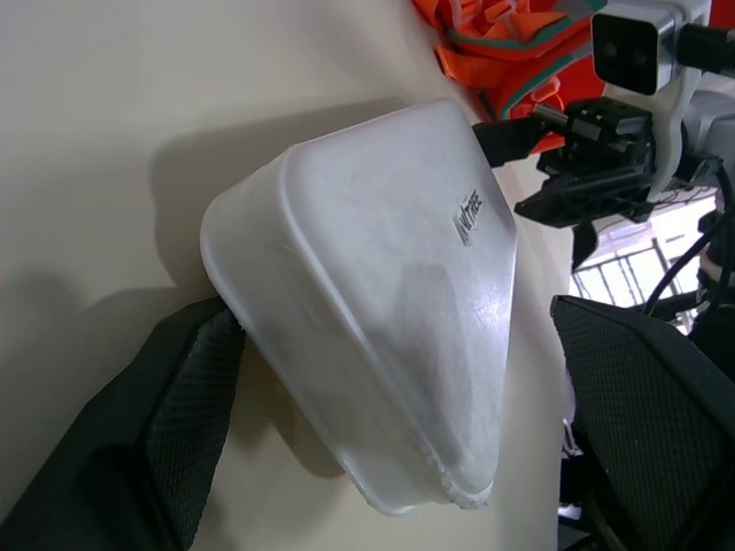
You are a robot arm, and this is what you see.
Measured from the camera, the farther of the surface at column 533, row 80 and the surface at column 151, row 129 is the surface at column 533, row 80.
Along the camera's viewing axis, the surface at column 381, row 367 is 3 inches out.
Depth-wise, of the surface at column 462, row 76 and the surface at column 395, row 243, the nearer is the surface at column 395, row 243.
The surface at column 681, row 138 is at a depth of 10 inches.
